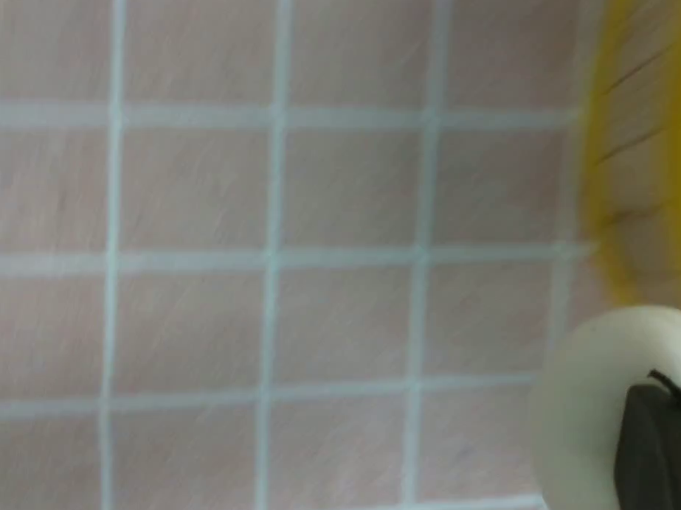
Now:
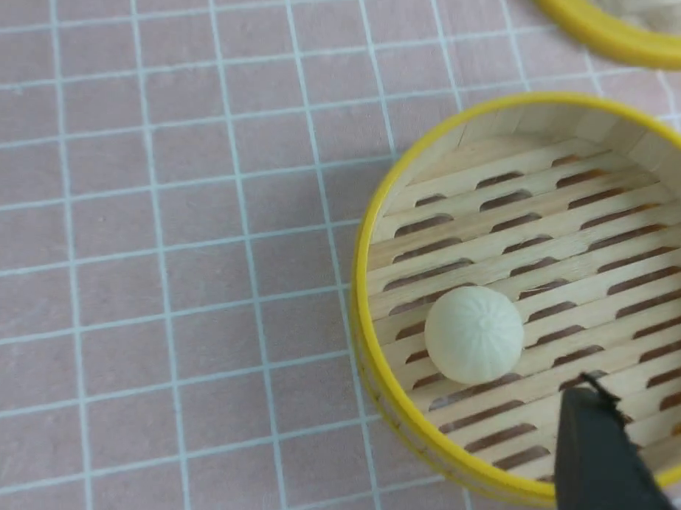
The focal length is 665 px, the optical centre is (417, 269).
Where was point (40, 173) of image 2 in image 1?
out of view
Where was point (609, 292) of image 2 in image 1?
out of view
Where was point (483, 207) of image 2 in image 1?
out of view
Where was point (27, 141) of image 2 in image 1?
out of view
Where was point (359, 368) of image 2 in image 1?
[582, 173]
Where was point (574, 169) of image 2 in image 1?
out of view
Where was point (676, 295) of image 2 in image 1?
out of view
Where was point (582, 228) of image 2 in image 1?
out of view
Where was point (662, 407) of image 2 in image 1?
out of view
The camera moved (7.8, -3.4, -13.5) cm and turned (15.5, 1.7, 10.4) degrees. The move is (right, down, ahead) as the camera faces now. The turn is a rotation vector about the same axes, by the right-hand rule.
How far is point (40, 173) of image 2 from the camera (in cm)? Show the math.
In image 1: out of view, so can't triangulate
Estimated depth ≈ 37.2 cm
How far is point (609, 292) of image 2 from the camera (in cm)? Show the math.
In image 1: out of view, so can't triangulate
Estimated depth ≈ 37.3 cm
